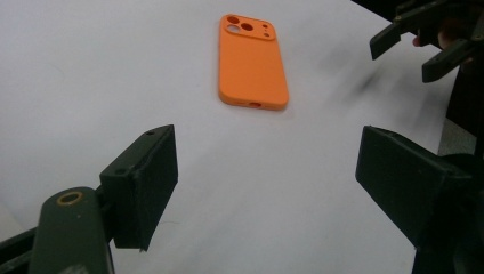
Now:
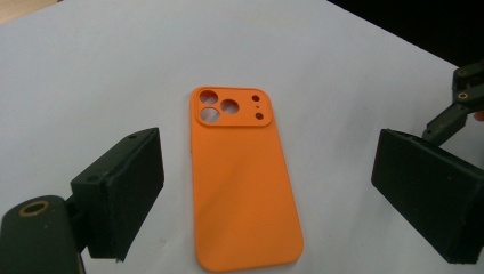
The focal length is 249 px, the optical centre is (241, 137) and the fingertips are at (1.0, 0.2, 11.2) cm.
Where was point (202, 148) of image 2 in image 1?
[227, 43]
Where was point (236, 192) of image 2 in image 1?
[247, 66]
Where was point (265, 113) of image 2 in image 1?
[270, 34]
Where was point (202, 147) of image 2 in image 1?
[227, 43]
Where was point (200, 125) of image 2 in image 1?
[226, 32]
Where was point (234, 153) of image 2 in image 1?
[247, 49]
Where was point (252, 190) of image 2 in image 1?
[258, 67]
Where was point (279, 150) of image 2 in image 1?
[278, 53]
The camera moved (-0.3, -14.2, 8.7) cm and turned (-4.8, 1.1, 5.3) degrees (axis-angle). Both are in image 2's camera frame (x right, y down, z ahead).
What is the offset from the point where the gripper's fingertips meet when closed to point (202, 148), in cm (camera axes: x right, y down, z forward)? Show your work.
In image 1: (227, 43)
Lens distortion: small
Without the rotation = (227, 43) rotated by (4.8, -1.1, -5.3) degrees = (212, 20)
Disparity in y = 20 - 148 = -128 px
Pixels from centre = 20 - 137 = -117 px
Depth = (focal length × move down - pixels from centre × move ahead) / disparity = (249 × (-14.2) - (-117) × 8.7) / (-128) = (-3535.8 - (-1017.9)) / (-128) = -2517.9 / (-128) = 19.7 cm
Right of the camera = (x - centre x) × depth / focal length = (202 - 241) × 19.7 / 249 = -3.1 cm
Down from the camera = (y - centre y) × depth / focal length = (148 - 137) × 19.7 / 249 = 0.9 cm
From the fingertips = (right, down, depth) - fingertips = (-3.1, 0.9, 19.7) - (1.0, 0.2, 11.2) = (-4.1, 0.7, 8.5) cm
Between the fingers? no
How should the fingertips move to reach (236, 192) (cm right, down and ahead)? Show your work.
In image 1: (247, 66)
Lens distortion: small
Without the rotation = (247, 66) rotated by (4.8, -1.1, -5.3) degrees = (235, 43)
Disparity in y = 43 - 192 = -149 px
Pixels from centre = 43 - 137 = -94 px
Depth = (focal length × move down - pixels from centre × move ahead) / disparity = (249 × (-14.2) - (-94) × 8.7) / (-149) = (-3535.8 - (-817.8)) / (-149) = -2718 / (-149) = 18.2 cm
Right of the camera = (x - centre x) × depth / focal length = (236 - 241) × 18.2 / 249 = -0.4 cm
Down from the camera = (y - centre y) × depth / focal length = (192 - 137) × 18.2 / 249 = 4.0 cm
From the fingertips = (right, down, depth) - fingertips = (-0.4, 4.0, 18.2) - (1.0, 0.2, 11.2) = (-1.4, 3.8, 7.0) cm
Between the fingers? no
